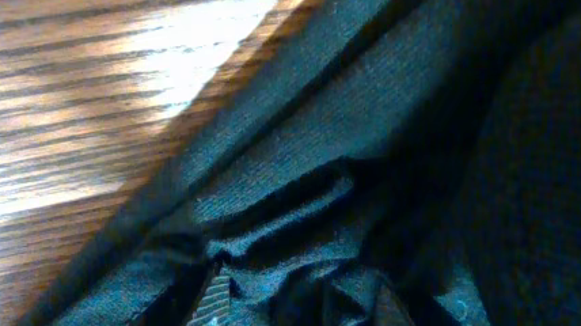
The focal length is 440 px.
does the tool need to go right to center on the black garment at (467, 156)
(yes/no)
yes

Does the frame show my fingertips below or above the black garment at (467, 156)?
below

